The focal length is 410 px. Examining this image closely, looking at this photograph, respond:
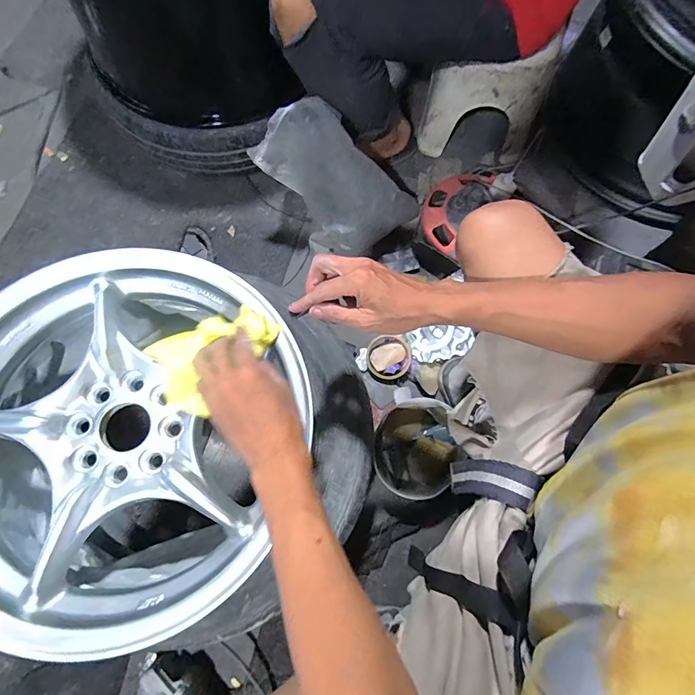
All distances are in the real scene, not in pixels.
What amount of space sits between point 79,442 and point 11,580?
13.9 cm

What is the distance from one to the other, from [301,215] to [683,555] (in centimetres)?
84.7

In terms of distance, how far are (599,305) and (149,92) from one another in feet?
2.784

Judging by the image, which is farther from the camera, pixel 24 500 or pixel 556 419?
pixel 24 500

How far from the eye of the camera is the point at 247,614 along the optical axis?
1.763 ft

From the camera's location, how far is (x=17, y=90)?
3.030ft

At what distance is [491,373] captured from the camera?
50.8cm

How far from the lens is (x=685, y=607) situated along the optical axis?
179 mm

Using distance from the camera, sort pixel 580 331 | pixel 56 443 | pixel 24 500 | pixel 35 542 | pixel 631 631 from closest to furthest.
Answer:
pixel 631 631
pixel 580 331
pixel 56 443
pixel 35 542
pixel 24 500

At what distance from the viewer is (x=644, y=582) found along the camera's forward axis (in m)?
0.203

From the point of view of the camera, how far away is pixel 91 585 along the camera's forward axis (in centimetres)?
43.7

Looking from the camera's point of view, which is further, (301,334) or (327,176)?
(327,176)

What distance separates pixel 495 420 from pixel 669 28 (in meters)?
0.670

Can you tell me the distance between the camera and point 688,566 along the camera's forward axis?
0.189 meters

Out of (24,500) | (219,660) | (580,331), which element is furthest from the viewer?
(219,660)

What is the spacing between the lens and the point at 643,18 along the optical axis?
65.8cm

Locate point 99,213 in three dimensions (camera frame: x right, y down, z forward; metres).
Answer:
(-0.496, -0.268, 0.813)

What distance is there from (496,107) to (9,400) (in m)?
0.952

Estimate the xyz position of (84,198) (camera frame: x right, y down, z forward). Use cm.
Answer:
(-56.1, -31.8, 86.6)

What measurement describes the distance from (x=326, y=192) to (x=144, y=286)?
385 mm

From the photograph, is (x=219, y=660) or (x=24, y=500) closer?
(x=24, y=500)

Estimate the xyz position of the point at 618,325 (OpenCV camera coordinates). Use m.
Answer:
(0.245, -0.020, 0.367)

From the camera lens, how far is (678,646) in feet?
0.567
